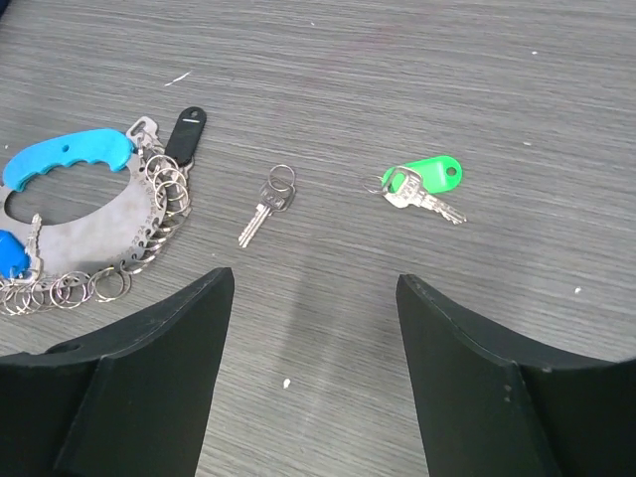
Prompt: To come in line with the gripper, should the silver key at pixel (411, 193) be moved right or left in this photo?
Response: left

Prompt: right or left: to end up in the horizontal centre of the frame, which way does the green-headed key at pixel (440, 171) move?
Response: left

Prompt: Which direction, right or left, gets the green-headed key at pixel (440, 171) over to the light-blue grip?
Response: left

Prompt: Across the image, toward the silver key at pixel (411, 193), which way does the black tag need to go? Left or right?
Response: right

Prompt: Can you tell me whether moving the gripper 10 cm forward would leave its fingertips short of the black tag? Answer yes or no.
Response: Yes.

